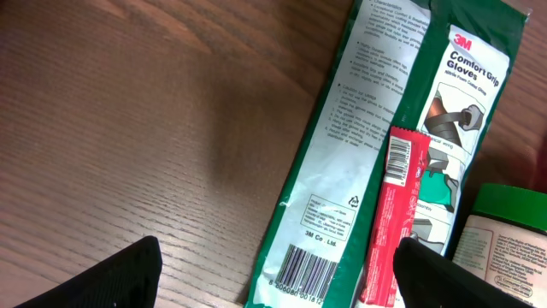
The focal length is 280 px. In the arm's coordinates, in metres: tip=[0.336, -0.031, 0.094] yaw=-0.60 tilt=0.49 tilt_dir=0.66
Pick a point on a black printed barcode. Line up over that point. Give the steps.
Black printed barcode: pixel (306, 272)
Where the gripper would land: (250, 202)
Offset right in the image ≈ 0.038 m
Offset up in the image ≈ -0.047 m
Image right, in the arm's axes = (cos(yaw), sin(yaw)) = (cos(-0.60), sin(-0.60)) = (0.825, -0.565)
Image up, in the arm's axes = (-sin(yaw), cos(yaw)) = (0.565, 0.825)
Move = offset right × image right + offset up × image up = 0.038 × (0.825, -0.565) + (-0.047) × (0.565, 0.825) = (0.005, -0.060) m
Target = tip + move = (0.336, -0.031) + (0.005, -0.060) = (0.341, -0.091) m
Distance to move = √(0.005² + (-0.060)²) = 0.060 m
Lined up to begin with (within 0.02 m)? 0.060 ≥ 0.02, so no
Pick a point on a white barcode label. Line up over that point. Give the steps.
White barcode label: pixel (399, 148)
Where the gripper would land: (250, 202)
Offset right in the image ≈ 0.102 m
Offset up in the image ≈ 0.040 m
Image right, in the arm's axes = (cos(yaw), sin(yaw)) = (cos(-0.60), sin(-0.60)) = (0.825, -0.565)
Image up, in the arm's axes = (-sin(yaw), cos(yaw)) = (0.565, 0.825)
Move = offset right × image right + offset up × image up = 0.102 × (0.825, -0.565) + 0.040 × (0.565, 0.825) = (0.107, -0.025) m
Target = tip + move = (0.336, -0.031) + (0.107, -0.025) = (0.443, -0.056) m
Distance to move = √(0.107² + (-0.025)²) = 0.110 m
Lined up to begin with (within 0.02 m)? 0.110 ≥ 0.02, so no
